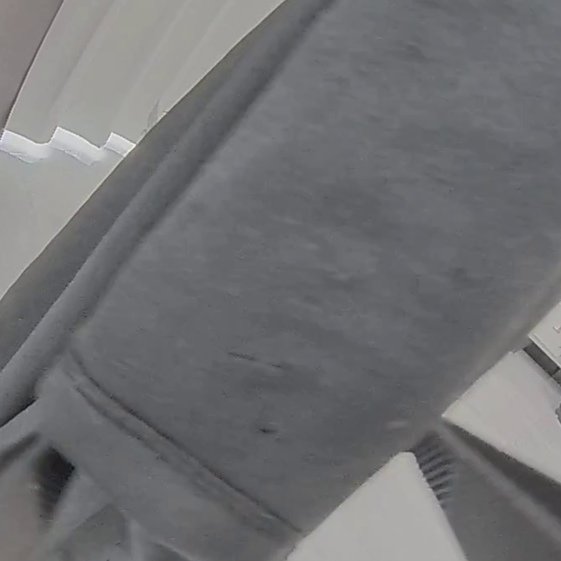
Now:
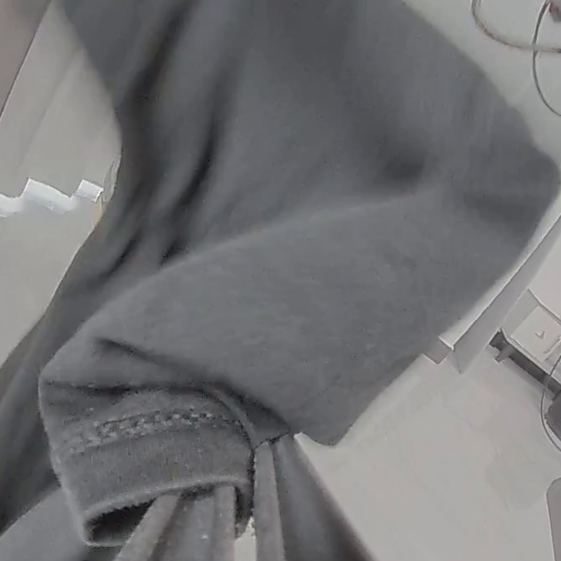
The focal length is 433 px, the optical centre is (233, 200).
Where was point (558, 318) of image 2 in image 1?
out of view
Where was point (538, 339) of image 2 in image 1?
[556, 334]
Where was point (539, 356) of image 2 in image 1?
[555, 351]
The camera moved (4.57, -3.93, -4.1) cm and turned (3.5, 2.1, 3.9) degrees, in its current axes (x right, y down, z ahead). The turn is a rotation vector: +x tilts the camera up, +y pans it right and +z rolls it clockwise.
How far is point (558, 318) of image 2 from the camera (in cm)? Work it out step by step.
Match in image 1: out of view, so can't triangulate
Depth by eye ~ 201.2 cm
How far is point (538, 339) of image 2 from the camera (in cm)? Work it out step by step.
Match in image 1: (556, 334)
Lens distortion: too large to triangulate
Depth by eye ~ 208.1 cm
